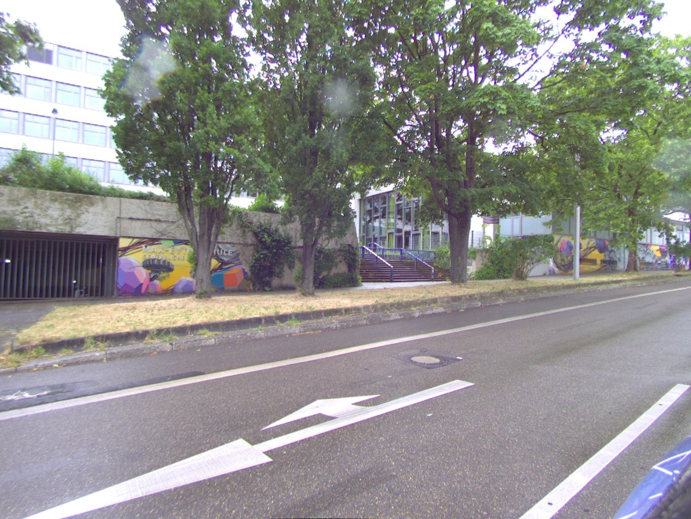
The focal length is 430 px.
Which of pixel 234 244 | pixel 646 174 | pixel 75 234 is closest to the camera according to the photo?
pixel 75 234

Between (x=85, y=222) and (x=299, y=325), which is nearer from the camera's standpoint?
(x=299, y=325)

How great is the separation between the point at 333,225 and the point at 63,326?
7.64m

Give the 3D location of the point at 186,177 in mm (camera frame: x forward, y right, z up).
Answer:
(12380, -4681, 2312)

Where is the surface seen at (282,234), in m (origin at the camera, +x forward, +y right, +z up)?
(20.73, -3.10, 1.17)

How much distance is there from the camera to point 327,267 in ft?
72.3

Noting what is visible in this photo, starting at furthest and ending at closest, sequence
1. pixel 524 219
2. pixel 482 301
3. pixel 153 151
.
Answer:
pixel 524 219 → pixel 482 301 → pixel 153 151

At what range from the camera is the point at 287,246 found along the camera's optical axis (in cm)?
2076

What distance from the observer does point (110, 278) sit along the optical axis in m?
17.7

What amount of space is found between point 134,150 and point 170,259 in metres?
6.19

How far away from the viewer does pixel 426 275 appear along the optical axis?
29.7 m

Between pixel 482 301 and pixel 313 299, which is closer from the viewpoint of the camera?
pixel 313 299

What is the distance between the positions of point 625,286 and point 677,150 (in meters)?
6.79

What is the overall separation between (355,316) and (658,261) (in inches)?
1728

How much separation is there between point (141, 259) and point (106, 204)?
2465 millimetres

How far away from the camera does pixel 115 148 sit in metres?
12.0

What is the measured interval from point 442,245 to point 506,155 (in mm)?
12596

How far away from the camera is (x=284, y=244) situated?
68.0ft

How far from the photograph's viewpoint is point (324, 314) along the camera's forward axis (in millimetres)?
9981

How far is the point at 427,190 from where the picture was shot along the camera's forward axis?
75.5 feet

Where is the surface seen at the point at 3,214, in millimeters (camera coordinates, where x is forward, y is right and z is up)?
(14550, -12125, 1529)

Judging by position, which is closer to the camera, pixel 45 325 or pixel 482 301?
pixel 45 325

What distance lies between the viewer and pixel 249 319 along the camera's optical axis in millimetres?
8578
